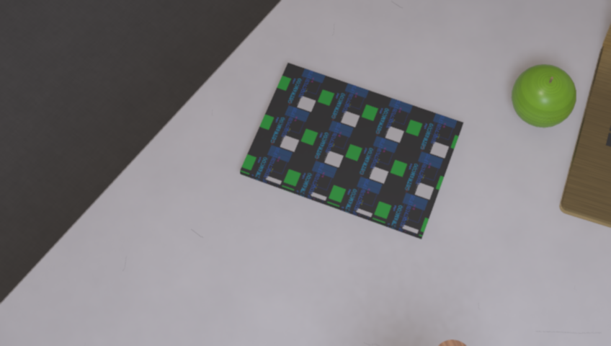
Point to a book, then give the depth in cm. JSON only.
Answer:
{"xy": [353, 150], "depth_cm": 119.0}

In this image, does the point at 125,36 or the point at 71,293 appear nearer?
the point at 71,293

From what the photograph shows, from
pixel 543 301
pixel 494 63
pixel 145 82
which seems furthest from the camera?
pixel 145 82

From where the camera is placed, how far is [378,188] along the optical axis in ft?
3.85

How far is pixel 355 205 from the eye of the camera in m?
1.16

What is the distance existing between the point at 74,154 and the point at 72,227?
0.74 meters

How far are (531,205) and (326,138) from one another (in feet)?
0.79

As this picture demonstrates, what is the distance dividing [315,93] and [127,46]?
2.744ft

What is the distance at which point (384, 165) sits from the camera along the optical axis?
118.3cm

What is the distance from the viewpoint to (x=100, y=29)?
198.3 cm

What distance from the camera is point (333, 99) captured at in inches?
47.83

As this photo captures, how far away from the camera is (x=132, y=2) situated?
2006 mm

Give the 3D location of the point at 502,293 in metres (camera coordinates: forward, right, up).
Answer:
(1.137, 0.210, -0.128)

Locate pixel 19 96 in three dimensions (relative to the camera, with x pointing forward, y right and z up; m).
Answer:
(1.928, -0.518, 0.139)

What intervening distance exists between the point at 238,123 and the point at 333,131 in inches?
4.31

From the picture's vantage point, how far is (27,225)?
1.83 meters

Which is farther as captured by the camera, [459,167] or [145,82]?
[145,82]

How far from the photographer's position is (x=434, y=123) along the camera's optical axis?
1.20m
